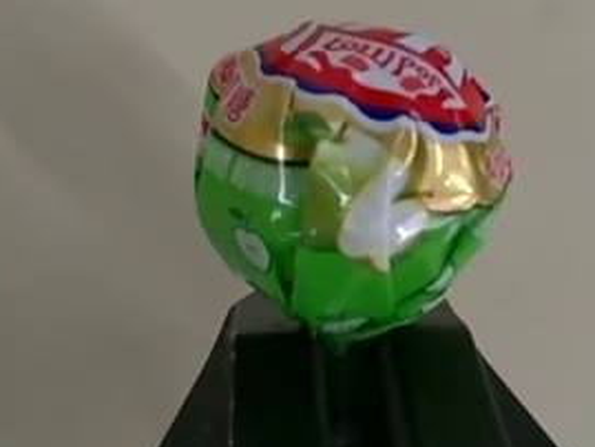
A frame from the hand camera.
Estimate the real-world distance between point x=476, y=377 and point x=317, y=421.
~1.4 centimetres
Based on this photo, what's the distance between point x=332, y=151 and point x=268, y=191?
About 0.6 centimetres.
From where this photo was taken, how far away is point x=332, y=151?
Looks like 7.0 centimetres.
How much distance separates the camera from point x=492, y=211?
That's 7.4 centimetres.
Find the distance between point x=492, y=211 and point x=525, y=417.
Roughly 1.7 centimetres.
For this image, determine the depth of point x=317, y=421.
I'd estimate 6.9 centimetres.
